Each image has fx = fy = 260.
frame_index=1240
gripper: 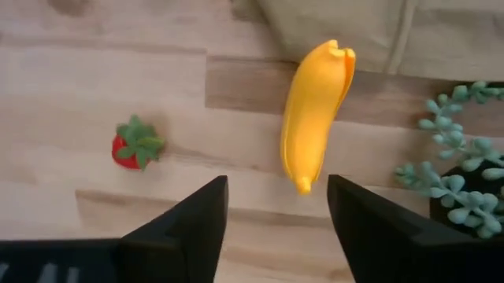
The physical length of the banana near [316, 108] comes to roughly 9.0 centimetres.
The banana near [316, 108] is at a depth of 15.8 centimetres.
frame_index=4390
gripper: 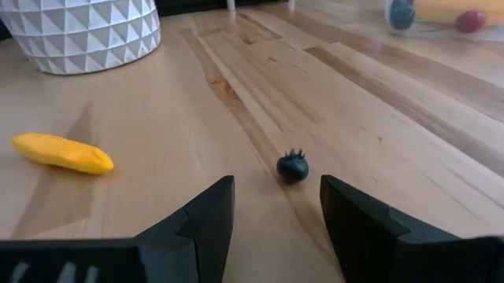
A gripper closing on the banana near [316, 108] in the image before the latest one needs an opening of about 3.2 centimetres.
